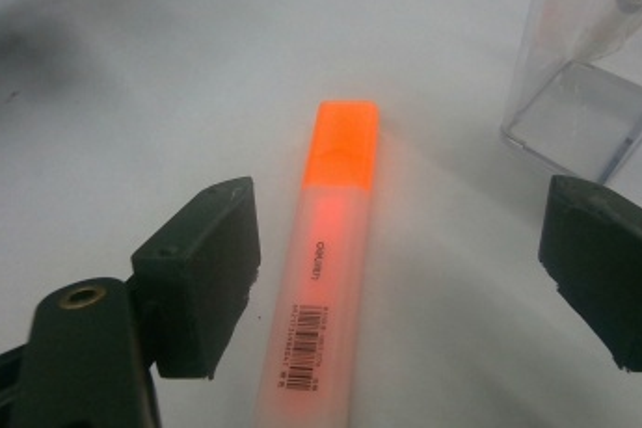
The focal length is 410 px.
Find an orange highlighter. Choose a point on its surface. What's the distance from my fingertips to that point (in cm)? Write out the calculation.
Where the fingertips would meet: pixel (403, 228), depth ≈ 11.2 cm
Orange highlighter: pixel (328, 270), depth ≈ 12.3 cm
Forward = object depth - fingertip depth = 12.3 - 11.2 = 1.1 cm
Right of the fingertips ≈ -2.2 cm
Down from the fingertips ≈ 1.4 cm
Total distance = sqrt(forward^2 + right^2 + down^2) = sqrt(1.1^2 + (-2.2)^2 + 1.4^2) = 2.8 cm
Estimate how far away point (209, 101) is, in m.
0.19
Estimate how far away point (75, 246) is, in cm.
15.3
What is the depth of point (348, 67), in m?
0.19
